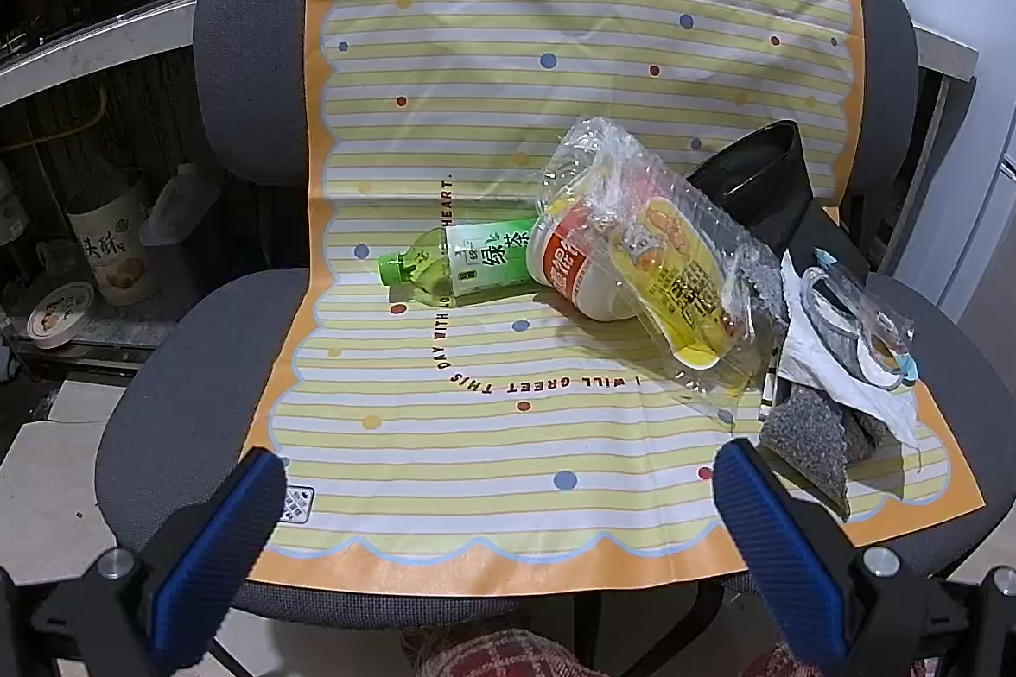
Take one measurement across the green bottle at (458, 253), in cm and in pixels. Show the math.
Physical span ≈ 6.4 cm
Endpoints: (454, 224), (465, 295)
Span in the image = sqrt((465 - 454)^2 + (295 - 224)^2) = 72 px
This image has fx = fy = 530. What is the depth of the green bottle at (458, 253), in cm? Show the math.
Depth = focal length * physical span / span in the image = 530 * 6.4 / 72 = 47.1 cm
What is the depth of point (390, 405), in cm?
39.4
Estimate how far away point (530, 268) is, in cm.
45.9
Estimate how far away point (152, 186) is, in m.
1.030
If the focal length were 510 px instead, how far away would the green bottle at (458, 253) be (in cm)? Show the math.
Depth = focal length * physical span / span in the image = 510 * 6.4 / 72 = 45.3 cm
